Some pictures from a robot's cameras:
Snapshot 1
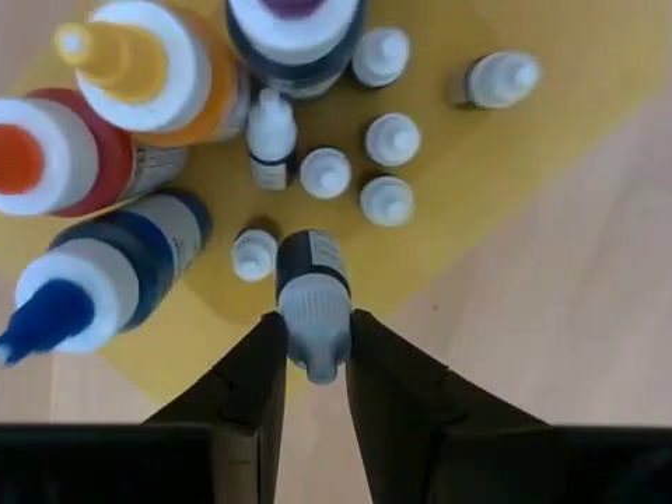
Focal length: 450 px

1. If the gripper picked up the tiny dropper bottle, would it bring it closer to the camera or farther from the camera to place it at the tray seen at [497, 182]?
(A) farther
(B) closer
A
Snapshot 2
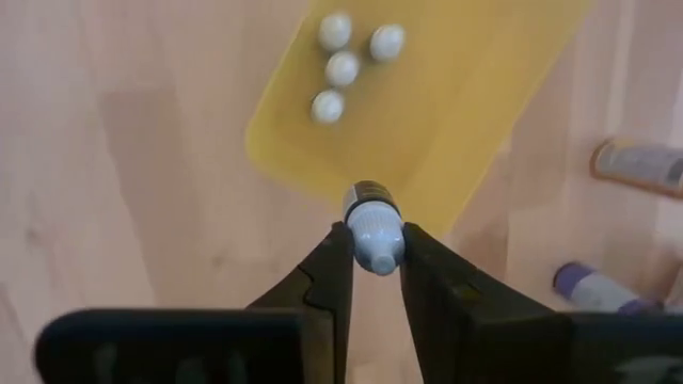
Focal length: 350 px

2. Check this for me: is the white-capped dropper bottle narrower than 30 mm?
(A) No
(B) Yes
B
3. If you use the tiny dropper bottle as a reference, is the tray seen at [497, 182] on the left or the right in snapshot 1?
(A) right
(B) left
A
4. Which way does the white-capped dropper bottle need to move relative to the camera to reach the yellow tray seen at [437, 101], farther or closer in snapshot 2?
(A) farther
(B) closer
A
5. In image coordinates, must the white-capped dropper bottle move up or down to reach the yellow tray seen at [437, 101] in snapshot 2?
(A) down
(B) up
B
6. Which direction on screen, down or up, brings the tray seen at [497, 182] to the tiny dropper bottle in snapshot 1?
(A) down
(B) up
A
